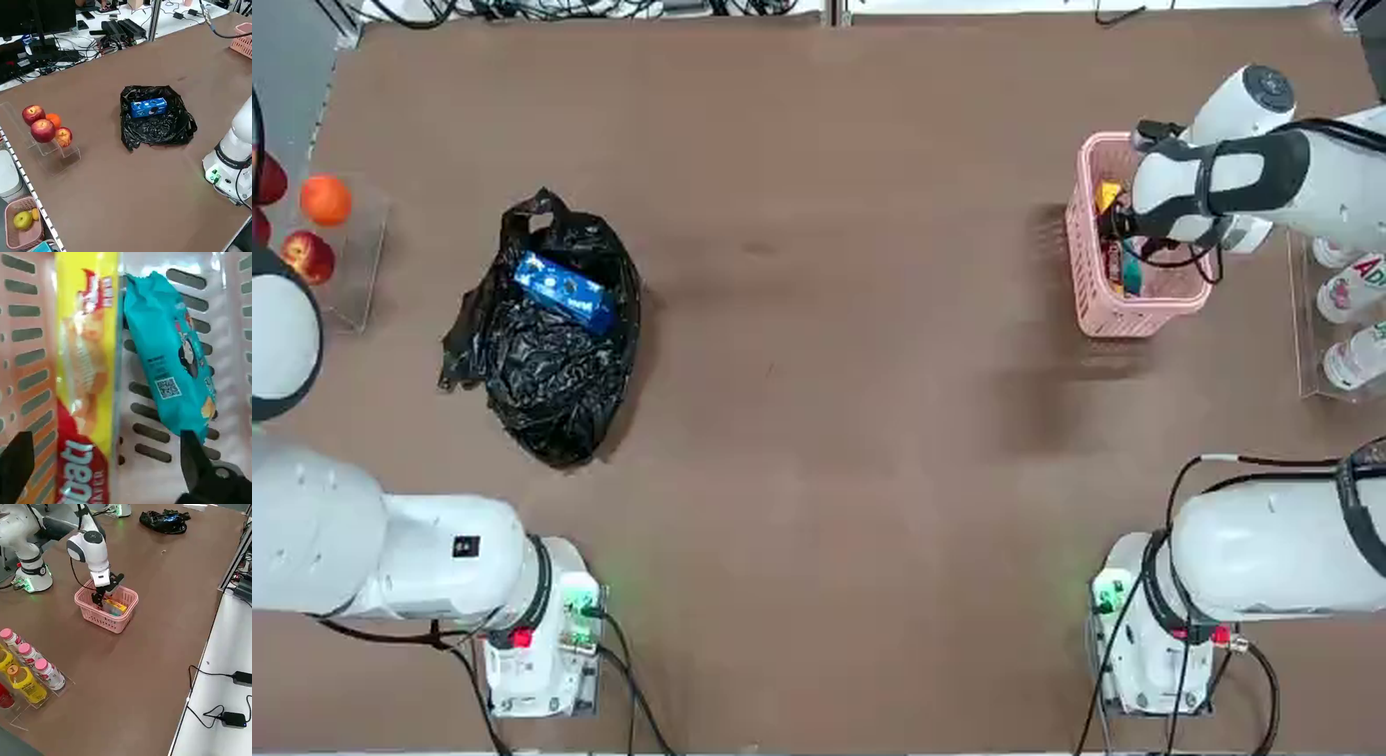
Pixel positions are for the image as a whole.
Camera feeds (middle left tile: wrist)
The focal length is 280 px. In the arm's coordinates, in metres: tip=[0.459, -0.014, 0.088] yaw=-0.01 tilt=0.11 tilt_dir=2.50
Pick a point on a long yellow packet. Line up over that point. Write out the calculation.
Long yellow packet: at (84, 372)
Where the gripper would land: (108, 434)
Offset right in the picture ≈ -0.010 m
Offset up in the picture ≈ 0.038 m
Picture right, in the arm's axes = (cos(yaw), sin(yaw)) = (cos(-0.01), sin(-0.01)) = (1.000, -0.010)
Picture up, in the arm's axes = (-sin(yaw), cos(yaw)) = (0.010, 1.000)
Move = offset right · picture right + offset up · picture up = -0.010 · (1.000, -0.010) + 0.038 · (0.010, 1.000) = (-0.010, 0.038) m
Target = tip + move = (0.459, -0.014) + (-0.010, 0.038) = (0.449, 0.024) m
Distance to move = √((-0.010)² + 0.038²) = 0.039 m
Lined up already (within 0.02 m)? 0.039 ≥ 0.02, so no
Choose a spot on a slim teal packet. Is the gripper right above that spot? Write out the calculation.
Slim teal packet: at (169, 351)
Where the gripper would land: (108, 434)
Offset right in the picture ≈ 0.037 m
Offset up in the picture ≈ 0.044 m
Picture right, in the arm's axes = (cos(yaw), sin(yaw)) = (cos(-0.01), sin(-0.01)) = (1.000, -0.010)
Picture up, in the arm's axes = (-sin(yaw), cos(yaw)) = (0.010, 1.000)
Move = offset right · picture right + offset up · picture up = 0.037 · (1.000, -0.010) + 0.044 · (0.010, 1.000) = (0.037, 0.044) m
Target = tip + move = (0.459, -0.014) + (0.037, 0.044) = (0.496, 0.030) m
Distance to move = √(0.037² + 0.044²) = 0.057 m
Lined up (within 0.02 m)? 0.057 ≥ 0.02, so no
